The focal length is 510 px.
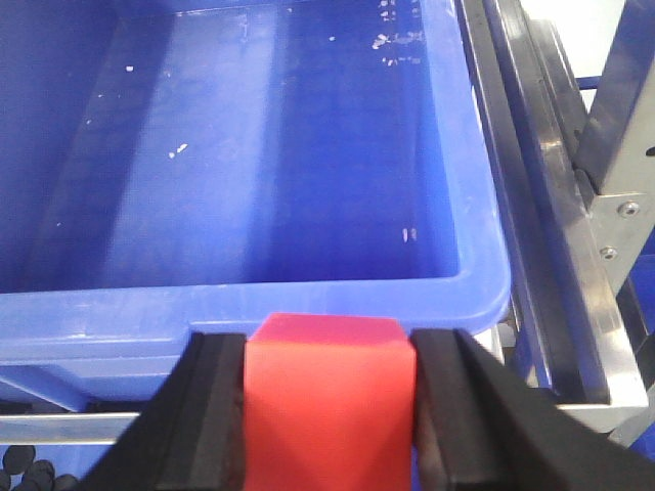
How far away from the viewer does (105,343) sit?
0.185 metres

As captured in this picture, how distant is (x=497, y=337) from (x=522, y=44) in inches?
11.91

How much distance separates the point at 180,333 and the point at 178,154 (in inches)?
12.20

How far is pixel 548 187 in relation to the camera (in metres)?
0.382

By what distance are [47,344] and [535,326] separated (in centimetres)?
31.7

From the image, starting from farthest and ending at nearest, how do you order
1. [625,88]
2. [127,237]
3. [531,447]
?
1. [127,237]
2. [625,88]
3. [531,447]

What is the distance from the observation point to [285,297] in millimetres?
187

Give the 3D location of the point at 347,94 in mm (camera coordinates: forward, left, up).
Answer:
(485, -19, 128)

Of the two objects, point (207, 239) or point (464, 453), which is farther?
point (207, 239)

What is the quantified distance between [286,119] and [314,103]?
32mm

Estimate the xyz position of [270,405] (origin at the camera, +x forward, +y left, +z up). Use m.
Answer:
(0.097, 0.011, -0.034)

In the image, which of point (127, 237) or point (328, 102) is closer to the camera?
point (127, 237)

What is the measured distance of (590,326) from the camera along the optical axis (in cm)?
31.9

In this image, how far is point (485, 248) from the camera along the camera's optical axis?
0.618ft

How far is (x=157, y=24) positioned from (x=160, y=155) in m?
0.203

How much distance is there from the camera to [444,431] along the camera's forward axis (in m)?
0.078

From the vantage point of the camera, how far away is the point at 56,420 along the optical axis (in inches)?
13.06

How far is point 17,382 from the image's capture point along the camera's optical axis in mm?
278

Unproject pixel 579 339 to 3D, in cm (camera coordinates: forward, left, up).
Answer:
(33.1, -16.3, -7.1)

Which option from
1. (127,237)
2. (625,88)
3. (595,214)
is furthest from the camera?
(127,237)

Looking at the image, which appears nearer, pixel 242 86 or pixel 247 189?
pixel 247 189

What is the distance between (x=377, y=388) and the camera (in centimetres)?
9.7

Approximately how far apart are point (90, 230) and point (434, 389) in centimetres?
40.2
